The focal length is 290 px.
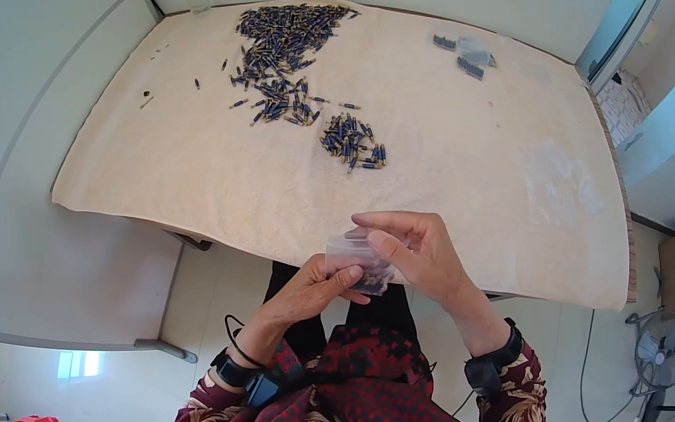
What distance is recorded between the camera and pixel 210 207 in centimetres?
43.8

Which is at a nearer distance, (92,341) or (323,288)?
(323,288)

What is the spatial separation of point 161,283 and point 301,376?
893 millimetres

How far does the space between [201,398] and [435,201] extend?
0.443 m

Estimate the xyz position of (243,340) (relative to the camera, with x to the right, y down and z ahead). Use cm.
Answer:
(-10.9, 15.3, 31.0)

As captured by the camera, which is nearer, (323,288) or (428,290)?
(428,290)

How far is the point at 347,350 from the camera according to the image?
47.6 cm

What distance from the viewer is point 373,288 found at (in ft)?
1.149

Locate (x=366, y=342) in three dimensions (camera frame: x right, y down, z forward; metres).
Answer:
(0.056, 0.244, 0.507)

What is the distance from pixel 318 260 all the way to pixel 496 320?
0.209m

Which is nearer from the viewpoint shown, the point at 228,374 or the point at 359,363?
the point at 228,374

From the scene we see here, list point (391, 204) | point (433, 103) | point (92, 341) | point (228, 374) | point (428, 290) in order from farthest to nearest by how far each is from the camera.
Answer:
point (92, 341) > point (433, 103) > point (391, 204) > point (228, 374) > point (428, 290)

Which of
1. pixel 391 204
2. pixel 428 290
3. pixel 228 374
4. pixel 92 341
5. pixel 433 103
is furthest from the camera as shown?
pixel 92 341

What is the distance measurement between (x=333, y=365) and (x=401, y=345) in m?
0.156

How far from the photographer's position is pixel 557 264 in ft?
1.298

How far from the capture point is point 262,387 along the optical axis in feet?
0.996

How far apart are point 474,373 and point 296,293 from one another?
0.714 feet

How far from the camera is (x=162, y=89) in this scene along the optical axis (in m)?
0.550

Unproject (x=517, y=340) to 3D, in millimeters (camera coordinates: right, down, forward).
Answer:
(214, 151, 273)

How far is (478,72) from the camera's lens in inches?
21.74

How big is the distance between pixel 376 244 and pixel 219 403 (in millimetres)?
296

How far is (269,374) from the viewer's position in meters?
0.307

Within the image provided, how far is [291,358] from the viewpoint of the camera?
1.588ft
